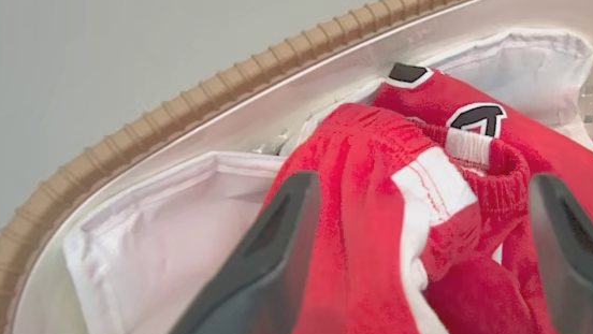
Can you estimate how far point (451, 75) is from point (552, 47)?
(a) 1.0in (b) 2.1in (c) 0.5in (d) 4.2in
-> b
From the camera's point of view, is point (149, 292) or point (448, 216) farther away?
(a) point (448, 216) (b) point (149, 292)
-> b
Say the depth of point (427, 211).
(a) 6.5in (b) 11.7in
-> a
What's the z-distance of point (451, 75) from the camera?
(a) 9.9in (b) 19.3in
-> a
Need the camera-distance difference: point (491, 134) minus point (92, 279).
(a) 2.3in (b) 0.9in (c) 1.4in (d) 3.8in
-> c
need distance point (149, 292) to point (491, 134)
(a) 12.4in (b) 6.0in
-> b
